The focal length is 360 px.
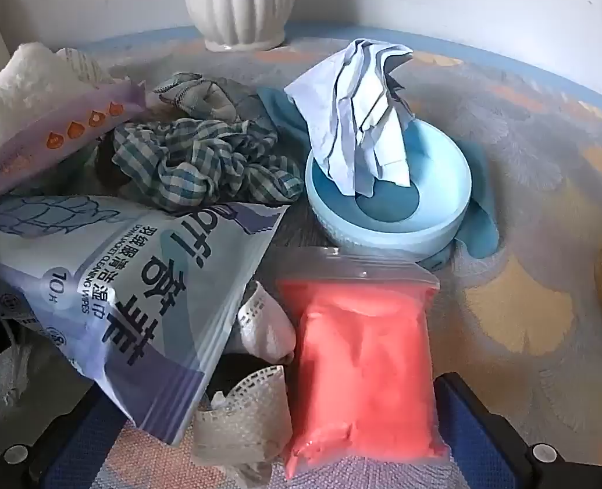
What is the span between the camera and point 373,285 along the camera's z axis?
4.48 inches

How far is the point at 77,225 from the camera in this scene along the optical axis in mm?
92

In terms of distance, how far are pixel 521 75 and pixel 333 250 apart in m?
0.314

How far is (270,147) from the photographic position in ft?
0.499

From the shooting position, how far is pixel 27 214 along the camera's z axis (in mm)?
95

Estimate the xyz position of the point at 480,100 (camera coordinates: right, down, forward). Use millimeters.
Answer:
(135, -109, 229)

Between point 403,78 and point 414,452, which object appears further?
point 403,78

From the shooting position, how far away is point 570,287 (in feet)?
0.437

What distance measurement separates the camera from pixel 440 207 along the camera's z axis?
0.136m

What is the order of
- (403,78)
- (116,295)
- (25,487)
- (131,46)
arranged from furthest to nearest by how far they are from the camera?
(131,46), (403,78), (116,295), (25,487)

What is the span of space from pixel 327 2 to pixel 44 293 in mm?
378

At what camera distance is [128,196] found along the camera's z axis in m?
0.123

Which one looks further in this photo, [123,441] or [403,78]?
[403,78]

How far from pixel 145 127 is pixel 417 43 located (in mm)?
298

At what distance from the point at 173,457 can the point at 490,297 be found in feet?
0.429

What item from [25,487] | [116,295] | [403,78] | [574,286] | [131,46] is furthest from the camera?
[131,46]

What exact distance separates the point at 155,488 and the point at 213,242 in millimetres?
80

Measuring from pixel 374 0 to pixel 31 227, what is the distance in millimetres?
373

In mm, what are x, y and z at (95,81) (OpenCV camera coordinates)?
(-130, -109, 188)

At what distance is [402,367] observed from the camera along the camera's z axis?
90 millimetres

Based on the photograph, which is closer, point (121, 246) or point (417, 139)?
point (121, 246)

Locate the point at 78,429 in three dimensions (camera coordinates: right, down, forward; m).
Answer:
(-0.053, 0.044, 0.065)

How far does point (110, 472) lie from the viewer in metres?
0.087
